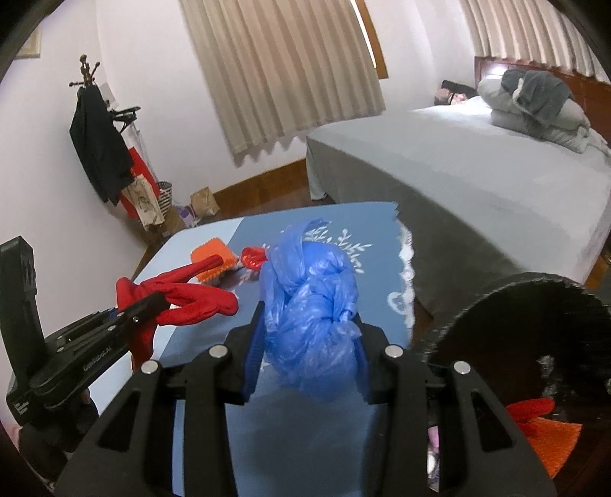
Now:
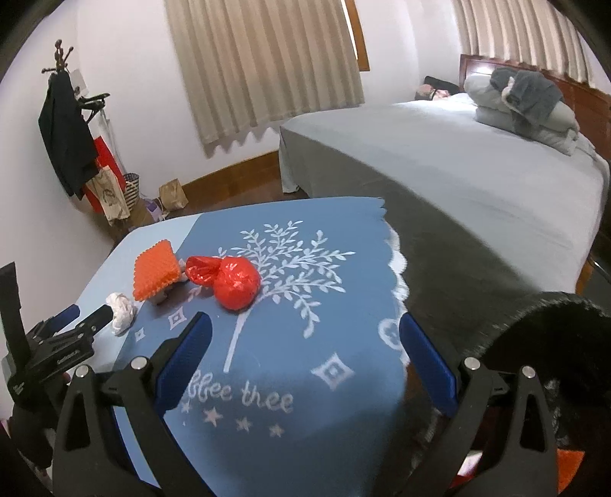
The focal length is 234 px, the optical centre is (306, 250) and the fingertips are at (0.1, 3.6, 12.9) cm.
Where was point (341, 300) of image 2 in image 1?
[362, 279]
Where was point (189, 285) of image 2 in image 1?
[241, 272]
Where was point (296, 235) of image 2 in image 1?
[326, 233]
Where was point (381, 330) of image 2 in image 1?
[390, 300]
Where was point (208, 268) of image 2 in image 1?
[259, 257]
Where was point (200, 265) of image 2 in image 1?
[253, 254]
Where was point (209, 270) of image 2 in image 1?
[260, 258]
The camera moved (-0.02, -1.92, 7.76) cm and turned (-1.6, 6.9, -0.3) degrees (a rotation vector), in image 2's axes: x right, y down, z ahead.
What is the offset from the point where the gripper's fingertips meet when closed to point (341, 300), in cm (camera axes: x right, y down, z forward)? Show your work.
Same point in image 1: (362, 279)
Lens distortion: small
Without the rotation = (362, 279) rotated by (1.6, -6.9, 0.3) degrees = (333, 272)
Parallax in y = 272 − 300 = -28 px
Pixels from centre = 272 − 250 = 22 px
Depth = (focal length × move down − pixels from centre × move ahead) ÷ parallax = (234 × (-1.92) − 22 × 7.76) ÷ (-28) = (-449.28 − 170.72) ÷ (-28) = -620 ÷ (-28) = 22.1 cm
Right of the camera = (x − centre x) × depth ÷ focal length = (341 − 306) × 22.1 ÷ 234 = 3.3 cm
Down from the camera = (y − centre y) × depth ÷ focal length = (300 − 250) × 22.1 ÷ 234 = 4.7 cm
Offset = (right, down, depth) − fingertips = (3.3, 4.7, 22.1) − (0.1, 3.6, 12.9) = (3.2, 1.1, 9.2) cm
Between the fingers? no
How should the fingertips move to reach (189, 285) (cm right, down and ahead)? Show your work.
Same point in image 1: (241, 272)
Lens distortion: too large to triangulate
Depth by eye ≈ 27.8 cm
Right of the camera ≈ -15.4 cm
Down from the camera ≈ 4.5 cm
Offset = (right, down, depth) − fingertips = (-15.4, 4.5, 27.8) − (0.1, 3.6, 12.9) = (-15.5, 0.9, 14.9) cm
Between the fingers? no
